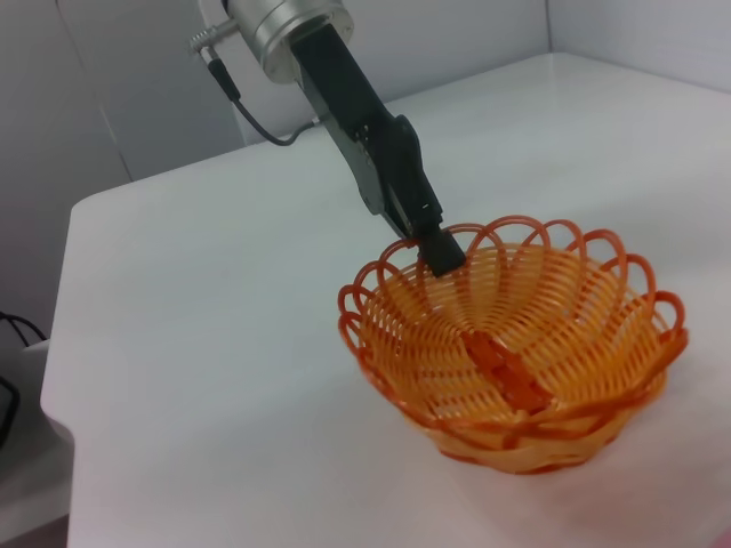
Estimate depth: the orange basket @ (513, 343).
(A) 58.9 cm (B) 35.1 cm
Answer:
B
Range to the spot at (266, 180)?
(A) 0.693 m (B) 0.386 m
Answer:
A
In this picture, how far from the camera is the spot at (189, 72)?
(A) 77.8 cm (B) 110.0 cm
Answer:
B
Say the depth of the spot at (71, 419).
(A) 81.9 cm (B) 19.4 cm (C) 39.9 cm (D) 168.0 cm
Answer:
C
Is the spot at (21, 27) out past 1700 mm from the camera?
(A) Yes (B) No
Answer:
B
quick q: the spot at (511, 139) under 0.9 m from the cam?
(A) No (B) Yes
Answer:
B
